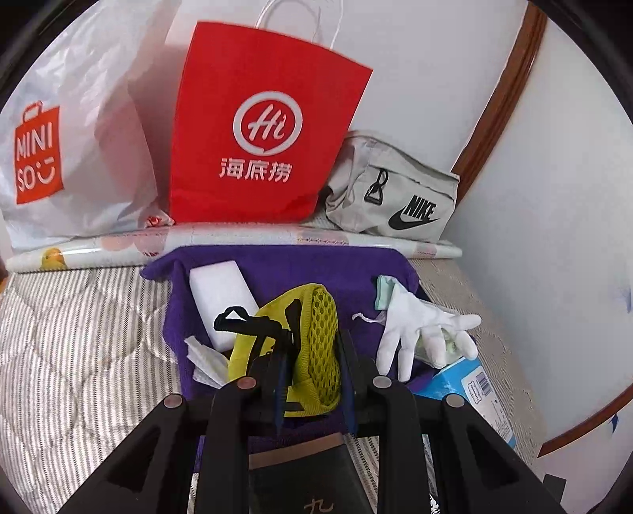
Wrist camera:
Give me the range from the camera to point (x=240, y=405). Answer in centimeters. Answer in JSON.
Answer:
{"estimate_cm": 6.0}
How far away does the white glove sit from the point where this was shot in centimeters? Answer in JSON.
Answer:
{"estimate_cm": 26.0}
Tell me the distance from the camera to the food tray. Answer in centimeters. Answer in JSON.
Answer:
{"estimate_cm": null}
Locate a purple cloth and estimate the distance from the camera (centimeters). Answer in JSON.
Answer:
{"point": [276, 268], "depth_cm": 28.9}
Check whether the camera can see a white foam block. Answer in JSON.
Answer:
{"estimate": true}
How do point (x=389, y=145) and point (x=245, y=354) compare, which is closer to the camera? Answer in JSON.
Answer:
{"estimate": "point (x=245, y=354)"}
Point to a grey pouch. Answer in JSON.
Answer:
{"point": [396, 189]}
